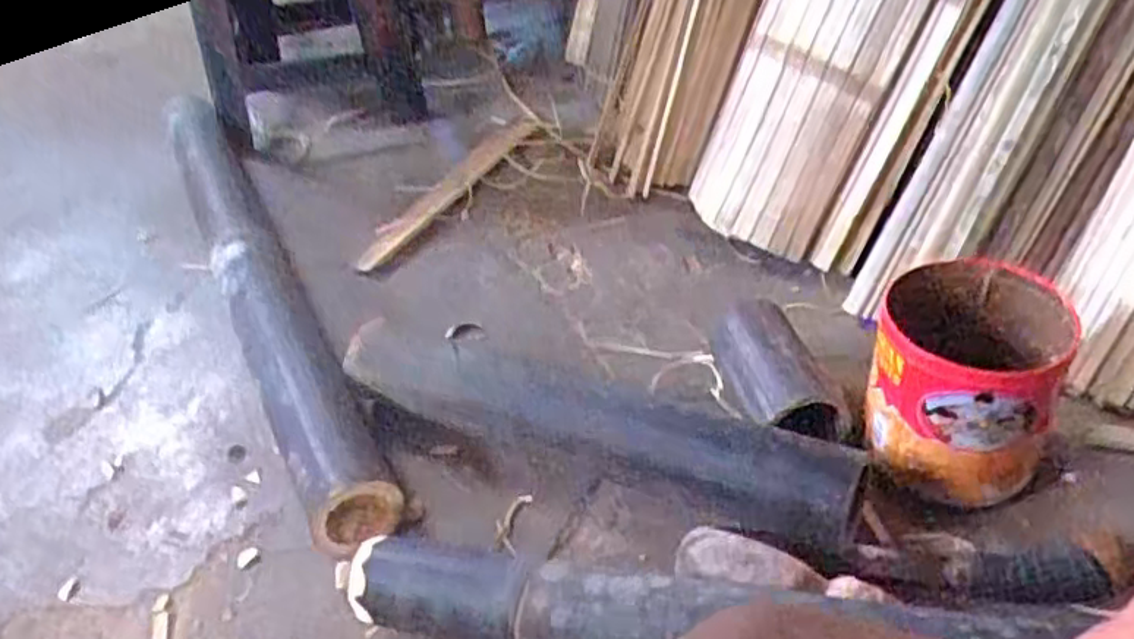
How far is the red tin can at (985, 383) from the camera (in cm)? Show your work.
Endpoints: (973, 258), (973, 507)
Actual size ≈ 21.3 cm
Apparent size = 507 - 258 = 249 px
Focal length ≈ 870 px
Depth = focal length × actual size / apparent size = 870 × 21.3 / 249 = 74.4 cm
